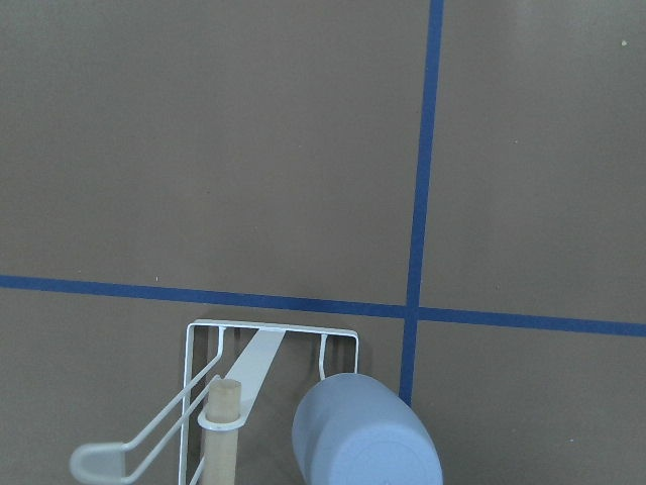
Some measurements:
How far from the camera would you say pixel [146, 366] is, in centimeters? Tell me briefly.
Answer: Pixel [146, 366] appears at a camera distance of 37.5 cm.
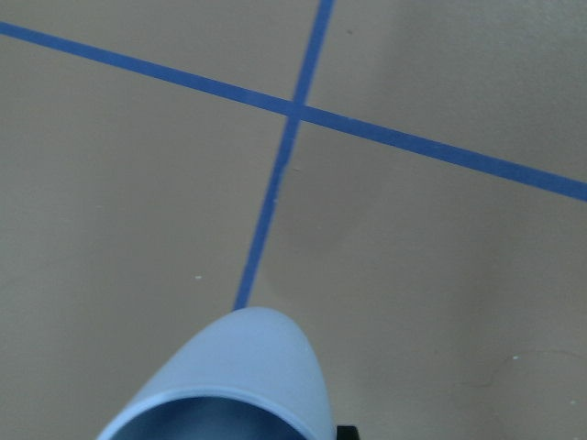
How far from the camera would you say pixel [377, 147] is, in centimeters? Tell me briefly.
Answer: Pixel [377, 147] appears at a camera distance of 27.4 cm.
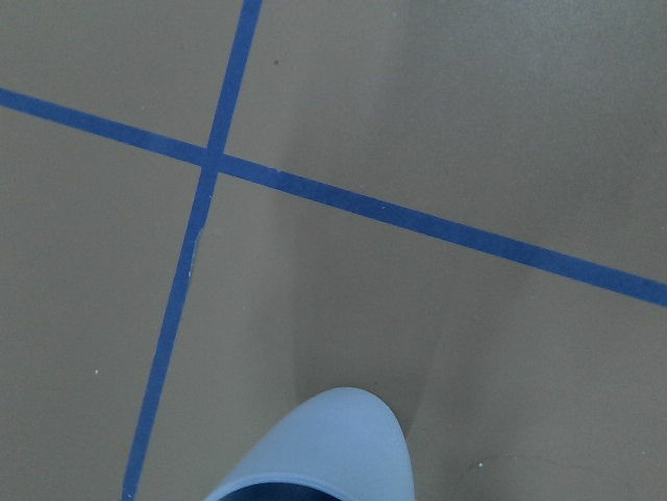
How far from the camera would you say pixel [636, 348] is, in centimeters? Tell me briefly.
Answer: Pixel [636, 348] appears at a camera distance of 22.0 cm.
